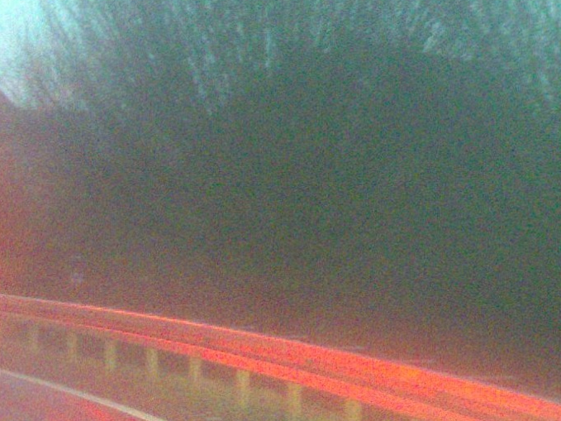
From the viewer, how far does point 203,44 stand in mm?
33405

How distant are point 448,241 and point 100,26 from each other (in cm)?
518

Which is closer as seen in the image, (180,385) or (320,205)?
(180,385)

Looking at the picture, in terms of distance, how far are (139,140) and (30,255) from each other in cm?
874

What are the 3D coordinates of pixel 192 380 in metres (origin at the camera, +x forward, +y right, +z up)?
(27.42, -0.86, -1.63)

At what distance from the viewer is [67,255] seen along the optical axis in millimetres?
43310

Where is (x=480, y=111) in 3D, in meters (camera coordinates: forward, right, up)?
(23.59, 1.66, 0.82)

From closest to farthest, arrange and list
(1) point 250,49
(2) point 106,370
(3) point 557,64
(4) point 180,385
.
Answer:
(3) point 557,64
(4) point 180,385
(2) point 106,370
(1) point 250,49

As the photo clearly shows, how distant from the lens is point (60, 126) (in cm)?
3505

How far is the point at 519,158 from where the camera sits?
24228 millimetres

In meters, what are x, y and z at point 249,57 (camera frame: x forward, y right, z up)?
(33.29, -0.37, 1.78)

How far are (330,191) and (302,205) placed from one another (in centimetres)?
61

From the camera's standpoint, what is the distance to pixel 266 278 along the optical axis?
116 ft

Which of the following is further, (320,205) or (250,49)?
(320,205)

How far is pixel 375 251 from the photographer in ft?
116

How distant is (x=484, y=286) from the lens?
4079cm

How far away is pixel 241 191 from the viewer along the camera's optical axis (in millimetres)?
35596

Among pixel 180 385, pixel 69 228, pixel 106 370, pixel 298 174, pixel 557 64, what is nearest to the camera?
pixel 557 64

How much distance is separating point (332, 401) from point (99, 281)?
90.6ft

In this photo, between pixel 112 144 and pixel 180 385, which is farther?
pixel 112 144

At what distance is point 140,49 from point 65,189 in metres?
8.60

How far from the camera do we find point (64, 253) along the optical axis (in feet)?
141

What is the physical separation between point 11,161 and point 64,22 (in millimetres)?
7832
